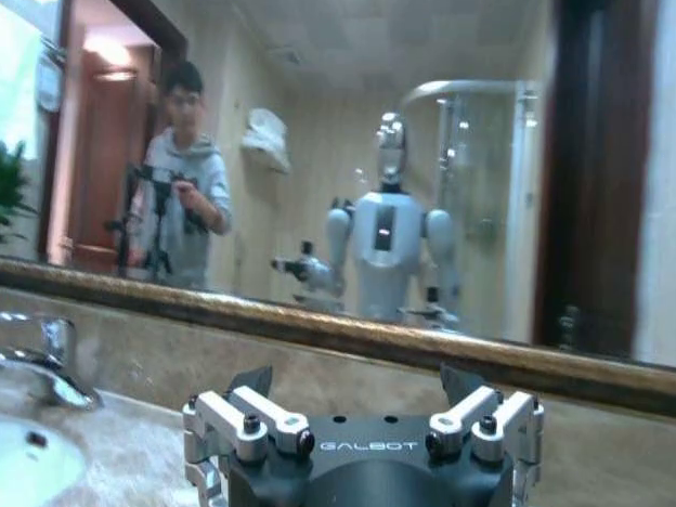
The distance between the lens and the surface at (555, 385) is 1.6 feet.
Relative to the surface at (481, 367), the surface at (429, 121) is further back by 5.7 feet.
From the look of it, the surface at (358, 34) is 7.3 feet from the camera.
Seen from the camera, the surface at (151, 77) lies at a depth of 6.2 feet.
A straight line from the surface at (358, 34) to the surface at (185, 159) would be 4.1 feet long.
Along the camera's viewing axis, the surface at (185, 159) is 5.1 feet out.
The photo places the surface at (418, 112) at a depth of 7.3 feet.
